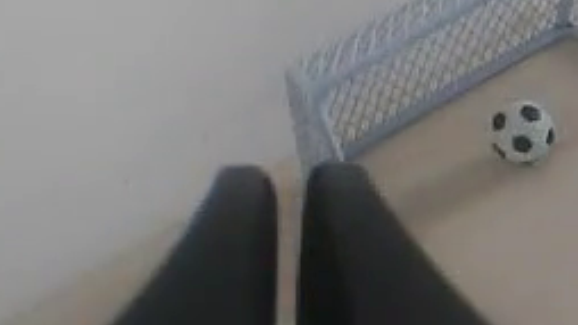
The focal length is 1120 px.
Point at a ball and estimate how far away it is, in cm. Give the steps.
Position in the image: (524, 130)
Edge pixels: (490, 132), (556, 132)
Apparent span = 556 - 490 = 66 px
Actual span ≈ 3.8 cm
Depth = focal length * actual span / apparent span = 1120 * 3.8 / 66 = 64.5 cm
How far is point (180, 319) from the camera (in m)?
0.082
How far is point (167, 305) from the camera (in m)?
0.084
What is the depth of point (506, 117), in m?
0.664
